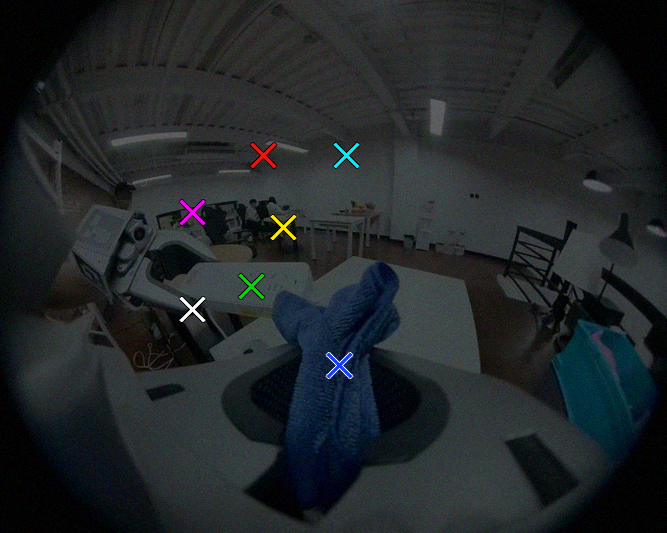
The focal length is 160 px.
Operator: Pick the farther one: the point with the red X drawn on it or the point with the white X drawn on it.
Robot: point with the red X drawn on it
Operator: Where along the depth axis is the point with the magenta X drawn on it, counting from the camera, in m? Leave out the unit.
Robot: 4.35
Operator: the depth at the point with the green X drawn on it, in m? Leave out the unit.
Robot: 0.14
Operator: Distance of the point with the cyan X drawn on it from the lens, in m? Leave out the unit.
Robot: 3.59
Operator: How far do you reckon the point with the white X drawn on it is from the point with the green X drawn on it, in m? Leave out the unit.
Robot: 0.09
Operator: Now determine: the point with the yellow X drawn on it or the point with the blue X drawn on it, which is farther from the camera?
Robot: point with the yellow X drawn on it
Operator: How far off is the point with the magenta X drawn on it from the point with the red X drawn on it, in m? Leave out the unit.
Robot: 3.28
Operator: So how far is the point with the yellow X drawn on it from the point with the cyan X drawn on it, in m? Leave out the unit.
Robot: 2.58
